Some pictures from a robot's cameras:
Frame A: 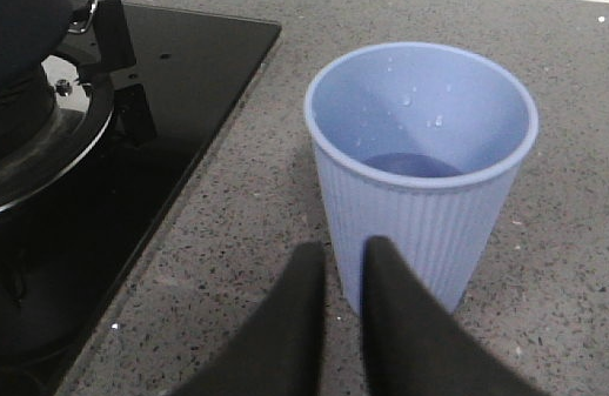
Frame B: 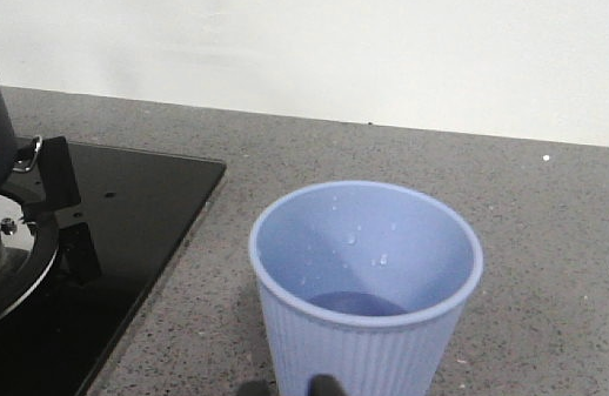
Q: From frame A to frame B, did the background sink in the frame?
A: yes
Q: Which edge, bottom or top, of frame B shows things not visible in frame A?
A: top
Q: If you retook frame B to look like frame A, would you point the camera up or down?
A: down
